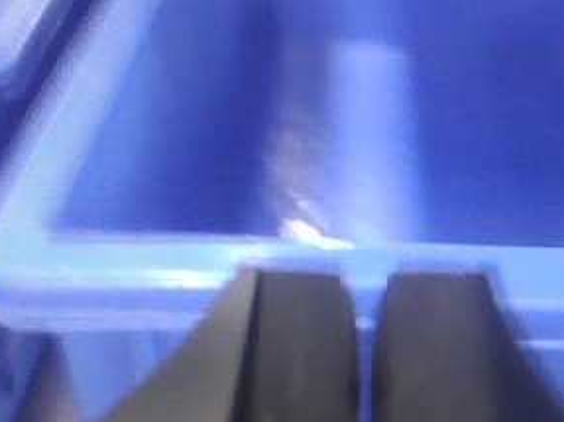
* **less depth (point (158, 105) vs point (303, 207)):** point (158, 105)
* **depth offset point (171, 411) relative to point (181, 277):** -16 centimeters
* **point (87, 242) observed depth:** 26 centimeters
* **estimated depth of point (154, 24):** 38 centimeters
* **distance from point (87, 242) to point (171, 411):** 18 centimeters
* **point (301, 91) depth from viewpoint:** 65 centimeters
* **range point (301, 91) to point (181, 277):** 41 centimeters
